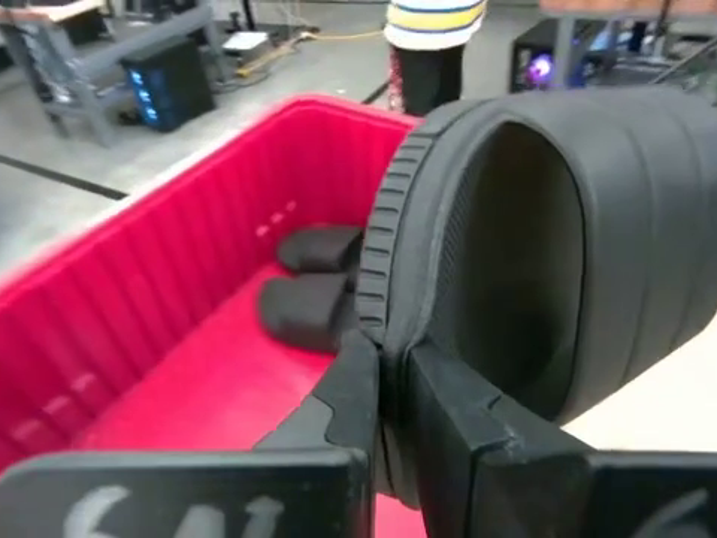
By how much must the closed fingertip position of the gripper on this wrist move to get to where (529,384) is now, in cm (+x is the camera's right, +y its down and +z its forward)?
(4.3, 1.5, 3.7)

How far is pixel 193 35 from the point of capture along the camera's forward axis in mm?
3411

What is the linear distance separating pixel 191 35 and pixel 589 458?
12.962 ft

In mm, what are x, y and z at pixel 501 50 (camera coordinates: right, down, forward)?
(1021, -1567, 3478)

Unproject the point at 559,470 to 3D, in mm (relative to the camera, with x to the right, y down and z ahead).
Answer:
(17, 17, 40)

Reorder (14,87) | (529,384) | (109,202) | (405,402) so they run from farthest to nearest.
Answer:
(14,87) → (109,202) → (529,384) → (405,402)

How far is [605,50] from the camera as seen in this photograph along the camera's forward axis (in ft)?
8.082

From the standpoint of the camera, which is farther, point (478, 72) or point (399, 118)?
point (478, 72)

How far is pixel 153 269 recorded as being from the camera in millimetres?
524

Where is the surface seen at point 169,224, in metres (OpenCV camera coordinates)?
(-0.206, -0.048, 0.524)

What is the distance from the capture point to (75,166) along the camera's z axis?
295.8cm

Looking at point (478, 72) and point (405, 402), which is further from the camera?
point (478, 72)

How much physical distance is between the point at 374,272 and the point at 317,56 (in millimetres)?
4129

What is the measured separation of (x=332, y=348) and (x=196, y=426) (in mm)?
177

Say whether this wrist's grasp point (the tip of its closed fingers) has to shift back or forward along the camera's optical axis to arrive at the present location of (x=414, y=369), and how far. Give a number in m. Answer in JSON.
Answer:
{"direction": "back", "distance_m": 0.023}

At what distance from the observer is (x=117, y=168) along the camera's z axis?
2883 mm

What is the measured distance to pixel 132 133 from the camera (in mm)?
3211

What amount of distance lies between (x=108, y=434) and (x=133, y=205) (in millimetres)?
256

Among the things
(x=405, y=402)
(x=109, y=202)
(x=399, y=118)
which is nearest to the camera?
(x=405, y=402)

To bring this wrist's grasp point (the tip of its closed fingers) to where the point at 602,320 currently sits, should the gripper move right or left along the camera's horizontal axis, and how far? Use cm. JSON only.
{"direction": "right", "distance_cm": 5.5}

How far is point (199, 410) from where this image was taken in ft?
1.815

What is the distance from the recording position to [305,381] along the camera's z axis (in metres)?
0.574

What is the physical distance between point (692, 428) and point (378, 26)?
423.0cm

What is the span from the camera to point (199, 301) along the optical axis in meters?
0.600

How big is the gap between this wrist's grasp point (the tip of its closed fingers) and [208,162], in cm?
49.3

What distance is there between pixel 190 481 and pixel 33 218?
309.3 centimetres

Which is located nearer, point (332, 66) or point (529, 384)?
point (529, 384)
